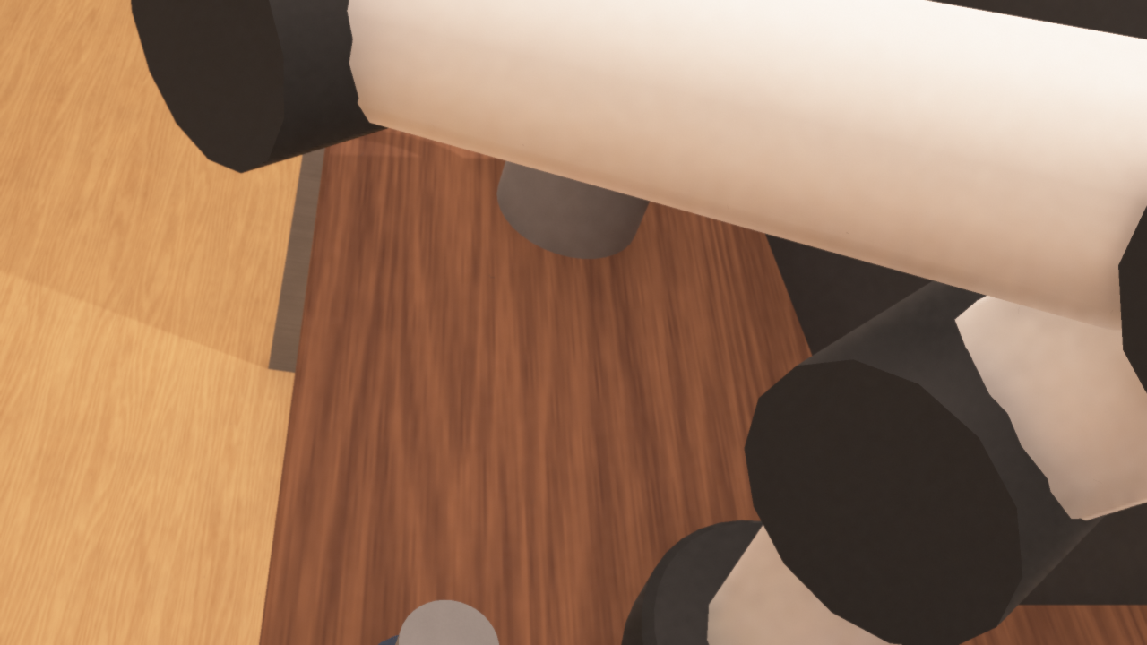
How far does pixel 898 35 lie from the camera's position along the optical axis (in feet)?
1.031

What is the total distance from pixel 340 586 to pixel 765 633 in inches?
6.75

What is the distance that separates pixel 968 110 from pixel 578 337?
34.9cm

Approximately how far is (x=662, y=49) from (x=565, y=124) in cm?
3.8

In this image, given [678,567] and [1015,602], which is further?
[678,567]

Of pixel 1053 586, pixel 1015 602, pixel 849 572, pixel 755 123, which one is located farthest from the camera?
pixel 1053 586

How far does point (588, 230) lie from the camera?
65.8cm

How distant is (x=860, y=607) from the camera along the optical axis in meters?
0.385

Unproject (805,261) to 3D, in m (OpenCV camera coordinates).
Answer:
(0.130, -0.035, 0.687)

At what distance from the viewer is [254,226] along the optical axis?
1599mm

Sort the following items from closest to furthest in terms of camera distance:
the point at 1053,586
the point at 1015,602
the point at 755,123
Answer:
the point at 755,123
the point at 1015,602
the point at 1053,586

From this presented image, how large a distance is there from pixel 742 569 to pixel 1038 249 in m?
0.206

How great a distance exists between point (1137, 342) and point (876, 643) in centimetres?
17.2

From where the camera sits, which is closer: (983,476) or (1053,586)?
(983,476)

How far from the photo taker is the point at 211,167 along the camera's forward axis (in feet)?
5.423

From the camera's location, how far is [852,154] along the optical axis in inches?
12.36

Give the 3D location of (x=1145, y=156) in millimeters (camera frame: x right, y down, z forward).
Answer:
(132, -38, 281)

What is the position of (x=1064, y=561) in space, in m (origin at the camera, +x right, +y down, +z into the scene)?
(0.226, 0.110, 0.562)

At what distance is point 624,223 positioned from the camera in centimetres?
66.5

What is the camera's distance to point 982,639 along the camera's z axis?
568 mm

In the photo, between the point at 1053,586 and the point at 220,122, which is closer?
the point at 220,122

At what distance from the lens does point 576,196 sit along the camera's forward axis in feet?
2.105

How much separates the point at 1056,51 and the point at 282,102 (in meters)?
0.225
